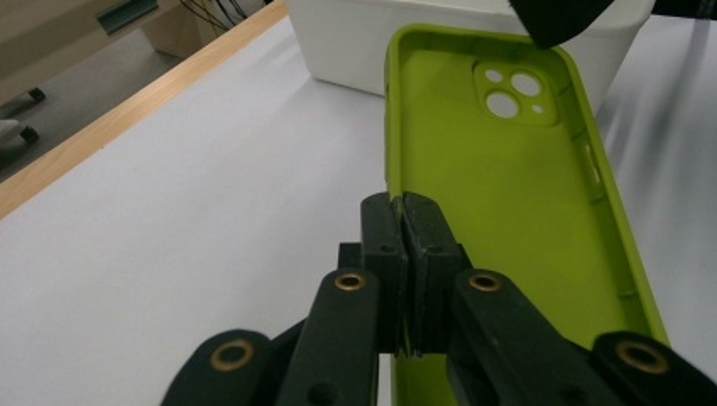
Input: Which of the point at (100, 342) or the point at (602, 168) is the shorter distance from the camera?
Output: Of the point at (100, 342) and the point at (602, 168), the lower depth value goes to the point at (602, 168).
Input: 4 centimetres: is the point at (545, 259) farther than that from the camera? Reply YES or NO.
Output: YES
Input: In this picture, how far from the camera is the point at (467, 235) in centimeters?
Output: The camera is separated from the point at (467, 235) by 10.0 centimetres.
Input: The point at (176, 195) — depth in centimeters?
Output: From the lens, the point at (176, 195) is about 30.3 centimetres away.
